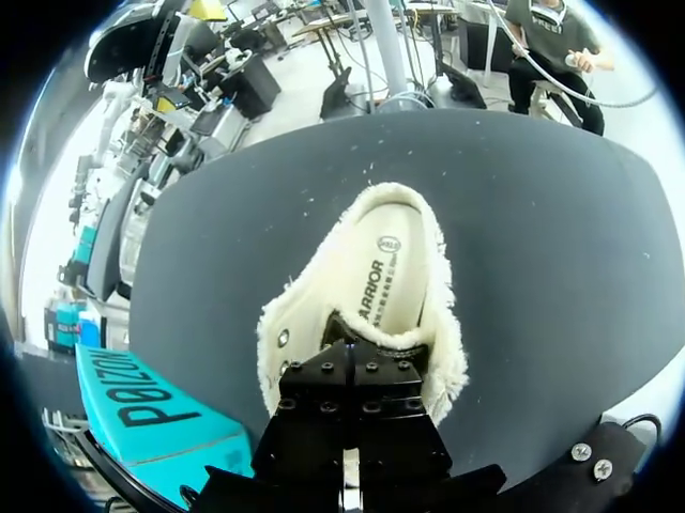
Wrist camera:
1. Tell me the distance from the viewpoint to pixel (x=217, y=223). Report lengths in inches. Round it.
11 inches.
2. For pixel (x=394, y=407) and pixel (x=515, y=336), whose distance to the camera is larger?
Pixel (x=515, y=336).
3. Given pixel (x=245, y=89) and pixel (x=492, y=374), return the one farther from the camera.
Pixel (x=245, y=89).
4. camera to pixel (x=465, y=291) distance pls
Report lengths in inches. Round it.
6 inches.
